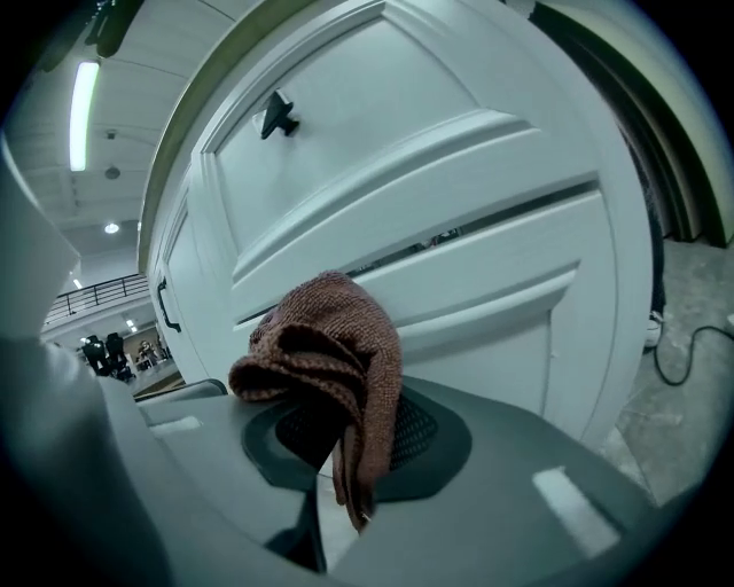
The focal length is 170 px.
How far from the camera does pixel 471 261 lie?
7.2 cm

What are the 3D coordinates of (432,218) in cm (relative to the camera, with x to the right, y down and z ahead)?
(3.0, -3.2, 7.2)

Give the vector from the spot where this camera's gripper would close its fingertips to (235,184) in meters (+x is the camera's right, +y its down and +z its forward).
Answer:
(-0.106, -0.143, 0.008)

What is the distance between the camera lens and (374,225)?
0.269 feet

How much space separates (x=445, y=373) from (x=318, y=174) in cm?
14.2

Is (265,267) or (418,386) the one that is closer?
(418,386)

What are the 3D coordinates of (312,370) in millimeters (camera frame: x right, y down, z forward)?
(-24, 36, 70)

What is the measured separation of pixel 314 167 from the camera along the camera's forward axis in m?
0.090

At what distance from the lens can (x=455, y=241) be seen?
7.3cm

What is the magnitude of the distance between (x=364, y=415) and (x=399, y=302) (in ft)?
0.193

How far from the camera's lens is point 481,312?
0.075m

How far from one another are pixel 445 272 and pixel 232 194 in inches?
6.97

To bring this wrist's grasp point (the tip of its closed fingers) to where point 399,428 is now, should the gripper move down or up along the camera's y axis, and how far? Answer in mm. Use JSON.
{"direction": "down", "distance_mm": 18}

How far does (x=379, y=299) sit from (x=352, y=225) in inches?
1.62

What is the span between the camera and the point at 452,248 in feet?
0.240

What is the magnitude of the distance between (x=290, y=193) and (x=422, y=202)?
0.083m

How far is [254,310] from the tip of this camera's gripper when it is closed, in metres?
0.097

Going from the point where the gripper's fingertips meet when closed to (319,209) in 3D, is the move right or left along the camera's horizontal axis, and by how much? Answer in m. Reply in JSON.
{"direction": "left", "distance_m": 0.019}

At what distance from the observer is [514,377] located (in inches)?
3.13

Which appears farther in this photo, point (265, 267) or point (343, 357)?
point (265, 267)

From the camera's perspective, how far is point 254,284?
0.123 m

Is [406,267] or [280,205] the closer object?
[406,267]

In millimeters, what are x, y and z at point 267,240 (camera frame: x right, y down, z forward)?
(-69, -34, 109)

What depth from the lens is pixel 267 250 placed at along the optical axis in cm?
11.0
